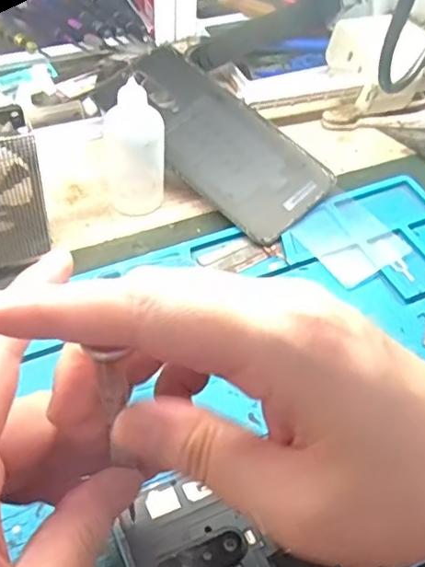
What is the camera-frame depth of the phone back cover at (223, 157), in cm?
39.8
